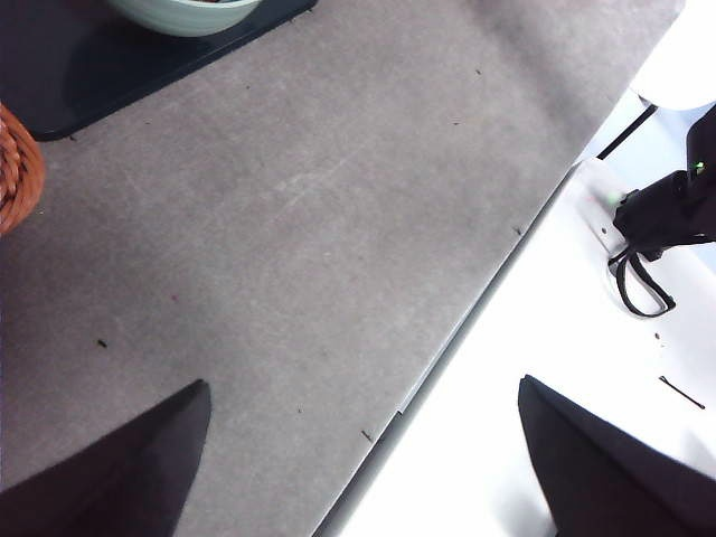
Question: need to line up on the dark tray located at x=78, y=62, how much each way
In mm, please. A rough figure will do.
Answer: 175 mm left and 81 mm up to line up with the dark tray.

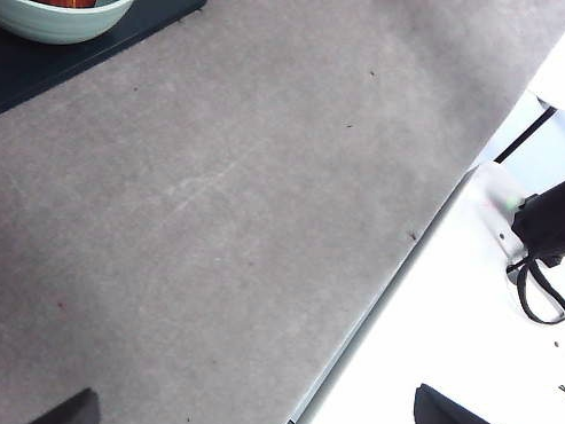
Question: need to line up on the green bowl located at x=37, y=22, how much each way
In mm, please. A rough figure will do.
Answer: 125 mm left and 102 mm up to line up with the green bowl.

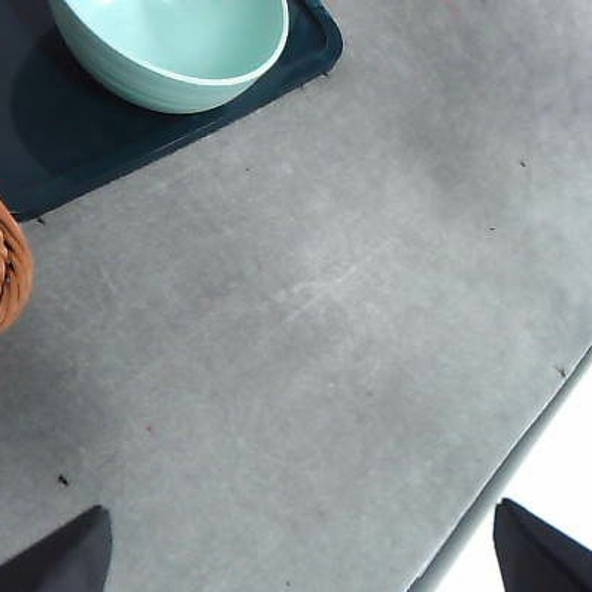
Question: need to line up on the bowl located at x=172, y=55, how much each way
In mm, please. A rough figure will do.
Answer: 75 mm left and 97 mm up to line up with the bowl.

